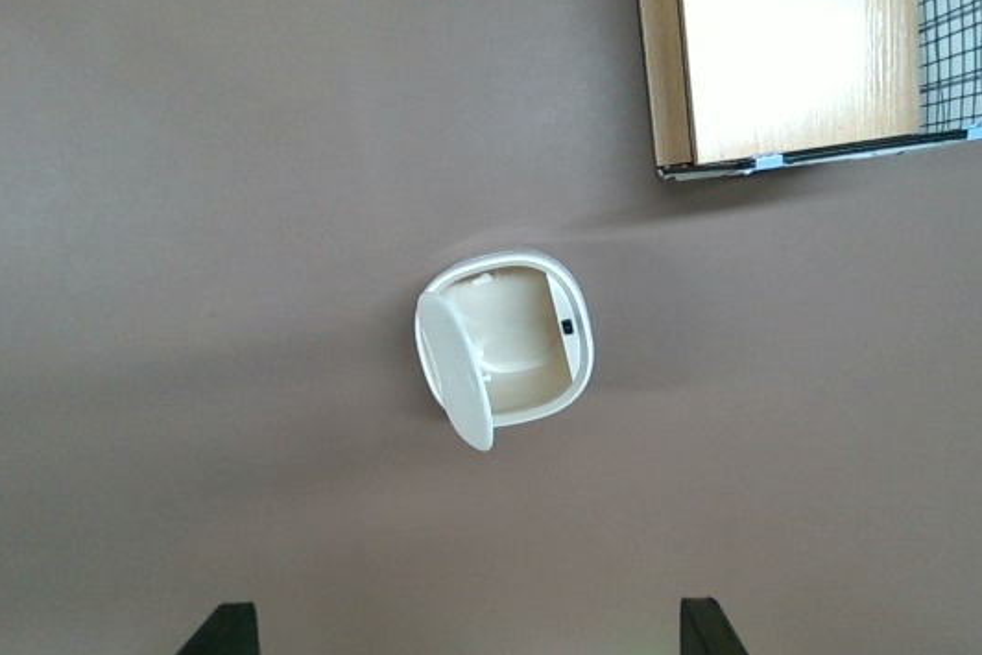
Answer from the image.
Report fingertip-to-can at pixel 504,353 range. 42.2 centimetres
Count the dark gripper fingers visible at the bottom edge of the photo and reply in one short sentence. There are two dark gripper fingers.
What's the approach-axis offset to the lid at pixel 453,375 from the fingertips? 39.4 centimetres
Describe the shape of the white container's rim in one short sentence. The rim is a square with rounded corners.
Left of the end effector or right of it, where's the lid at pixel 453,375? left
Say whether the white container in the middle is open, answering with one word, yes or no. Yes
